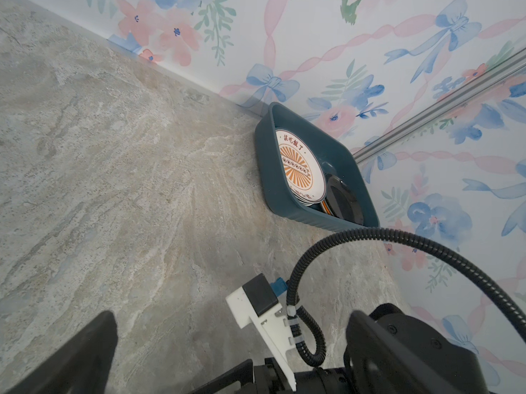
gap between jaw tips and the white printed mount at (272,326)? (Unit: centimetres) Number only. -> 14.2
